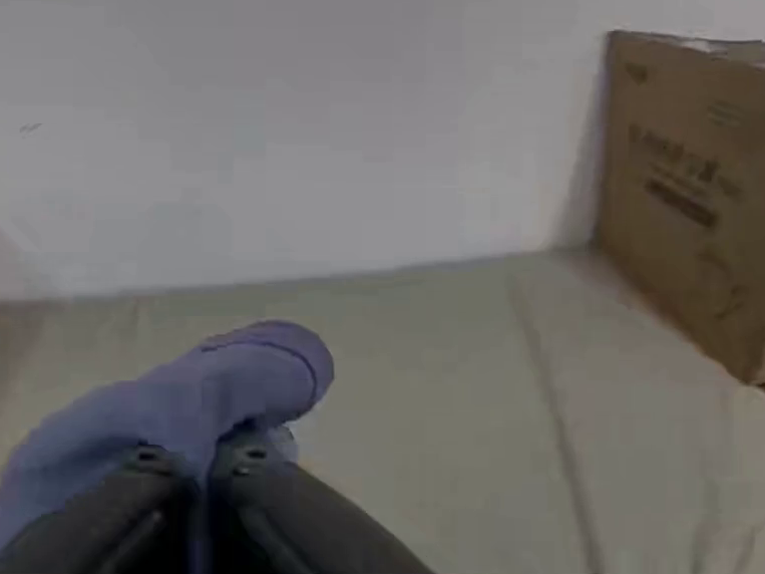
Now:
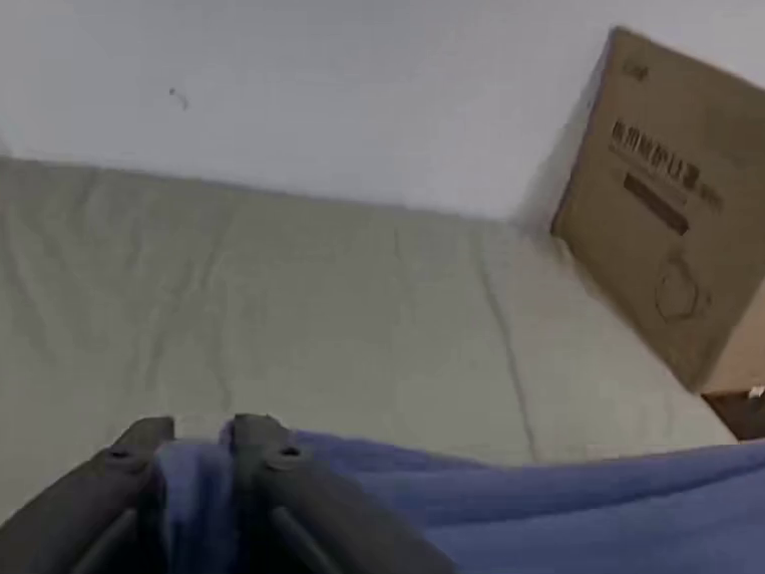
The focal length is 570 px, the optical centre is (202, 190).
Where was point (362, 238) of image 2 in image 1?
[399, 308]
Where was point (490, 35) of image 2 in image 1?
[483, 78]
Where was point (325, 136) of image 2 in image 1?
[347, 216]
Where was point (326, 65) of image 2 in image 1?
[332, 150]
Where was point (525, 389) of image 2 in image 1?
[569, 430]
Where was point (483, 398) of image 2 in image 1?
[526, 450]
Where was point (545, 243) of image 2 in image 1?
[585, 261]
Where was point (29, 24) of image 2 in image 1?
[50, 173]
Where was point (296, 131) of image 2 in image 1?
[318, 218]
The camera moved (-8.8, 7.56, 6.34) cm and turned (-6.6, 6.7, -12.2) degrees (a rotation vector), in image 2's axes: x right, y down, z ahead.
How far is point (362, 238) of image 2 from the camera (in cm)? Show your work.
Same point in image 1: (399, 308)
Lens distortion: too large to triangulate
Depth ≈ 104.5 cm
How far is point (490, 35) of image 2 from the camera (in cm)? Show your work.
Same point in image 1: (483, 78)
Lens distortion: too large to triangulate
Depth ≈ 105.7 cm
